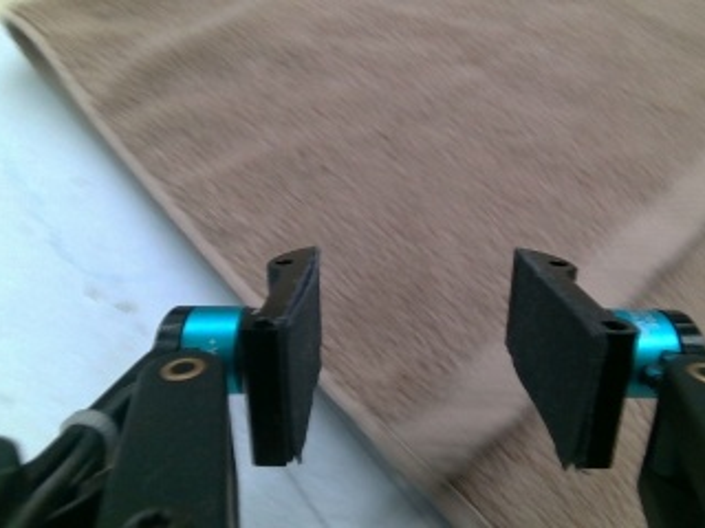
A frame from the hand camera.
Operator: Which one is less deep in the scene, pixel <419, 245> or pixel <9, 100>?
a) pixel <9, 100>
b) pixel <419, 245>
Robot: b
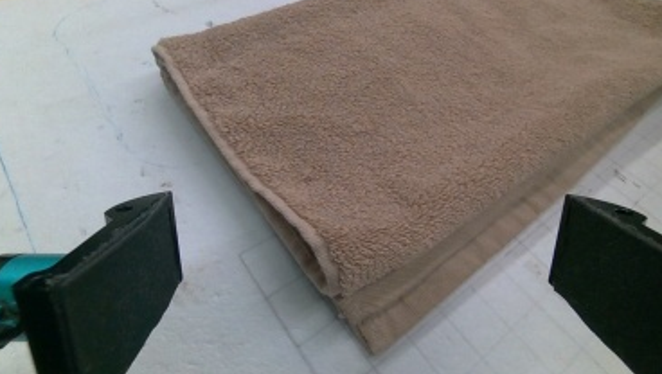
Operator: Which one is less deep in the scene, pixel <344, 67> or pixel <535, 4>?
a) pixel <535, 4>
b) pixel <344, 67>
Robot: b
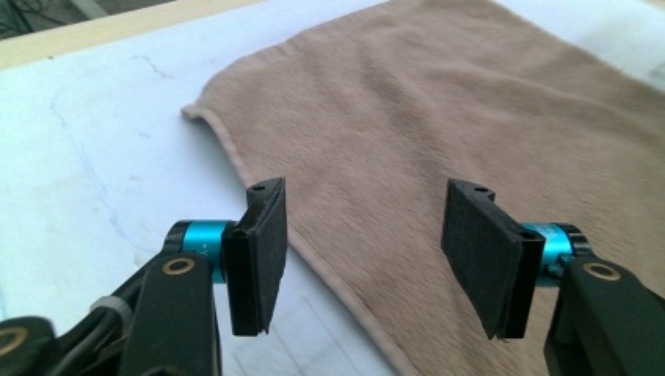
Operator: Which one is less deep in the scene, pixel <176, 292> or pixel <359, 347>?
a) pixel <176, 292>
b) pixel <359, 347>
Robot: a
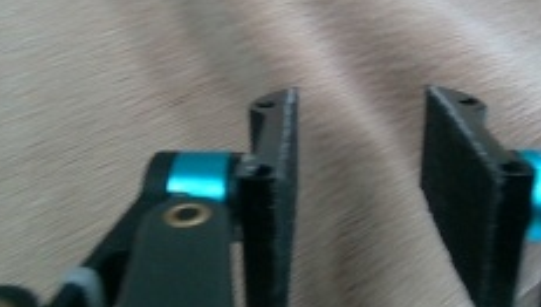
Operator: Which one is less deep in the scene, pixel <495, 200> or pixel <497, 120>?
a) pixel <495, 200>
b) pixel <497, 120>
Robot: a
